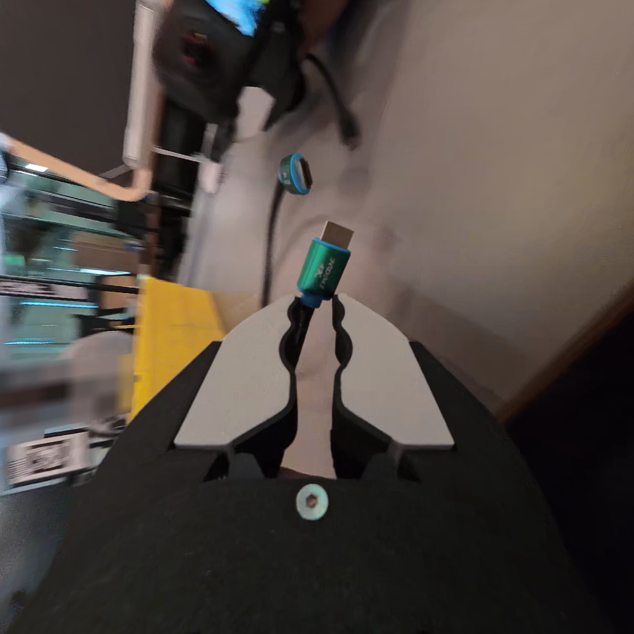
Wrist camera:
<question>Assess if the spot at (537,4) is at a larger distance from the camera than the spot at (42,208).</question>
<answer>Nope</answer>
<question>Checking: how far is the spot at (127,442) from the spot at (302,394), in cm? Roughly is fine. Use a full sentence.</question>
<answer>The straight-line distance between the spot at (127,442) and the spot at (302,394) is 17 centimetres.</answer>
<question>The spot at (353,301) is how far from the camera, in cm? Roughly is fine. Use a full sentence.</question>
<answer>Measured from the camera, the spot at (353,301) is 12 centimetres away.</answer>
